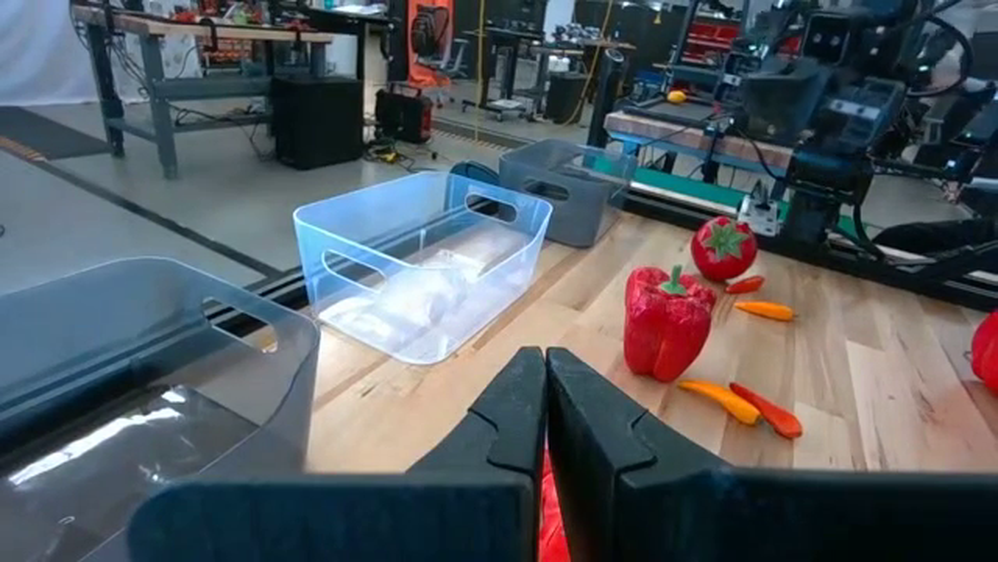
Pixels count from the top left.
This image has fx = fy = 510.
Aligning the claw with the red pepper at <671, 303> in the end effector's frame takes 0.106 meters to the right and 0.075 meters down.
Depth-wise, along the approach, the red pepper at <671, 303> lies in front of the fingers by 0.227 meters.
